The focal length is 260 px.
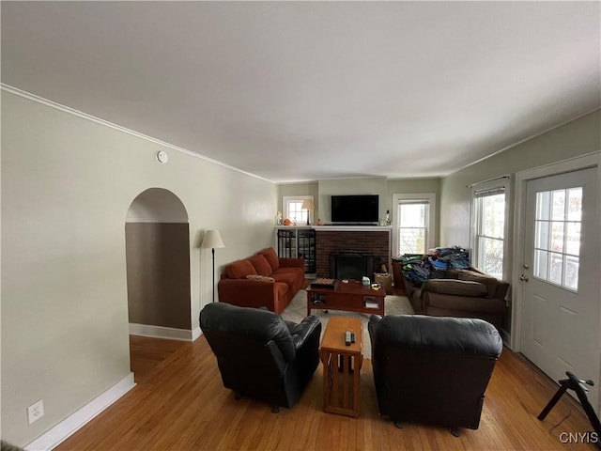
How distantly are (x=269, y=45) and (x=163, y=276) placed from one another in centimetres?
318

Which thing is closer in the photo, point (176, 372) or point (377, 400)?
point (377, 400)

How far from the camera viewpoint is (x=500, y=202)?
3449mm

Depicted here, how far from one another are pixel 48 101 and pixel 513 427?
4.16 metres

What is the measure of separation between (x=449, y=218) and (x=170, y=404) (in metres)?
5.57

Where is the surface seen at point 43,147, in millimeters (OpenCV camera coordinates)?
(-1801, -550, 1800)

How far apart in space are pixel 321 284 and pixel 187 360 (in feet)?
6.73

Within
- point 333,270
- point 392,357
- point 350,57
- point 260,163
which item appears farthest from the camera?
point 333,270

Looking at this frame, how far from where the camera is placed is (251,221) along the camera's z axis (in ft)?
17.2

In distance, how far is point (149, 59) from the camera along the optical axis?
136 cm

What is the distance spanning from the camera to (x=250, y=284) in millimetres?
3705

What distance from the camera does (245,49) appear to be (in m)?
1.28

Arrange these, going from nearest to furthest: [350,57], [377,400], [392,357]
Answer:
1. [350,57]
2. [392,357]
3. [377,400]

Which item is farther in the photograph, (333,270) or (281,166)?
(333,270)

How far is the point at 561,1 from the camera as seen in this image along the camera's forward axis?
1.00 meters

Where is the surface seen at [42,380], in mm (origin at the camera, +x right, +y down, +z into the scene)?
(-1808, 1083, 1800)

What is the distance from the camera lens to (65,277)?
194cm

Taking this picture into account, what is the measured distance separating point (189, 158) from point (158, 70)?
6.50 ft

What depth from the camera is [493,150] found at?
11.2 feet

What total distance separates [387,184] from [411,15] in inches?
217

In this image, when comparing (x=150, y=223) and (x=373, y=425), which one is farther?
(x=150, y=223)

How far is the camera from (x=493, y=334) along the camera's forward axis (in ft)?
5.42

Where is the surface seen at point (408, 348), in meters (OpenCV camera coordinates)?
(0.70, 0.80, 1.68)
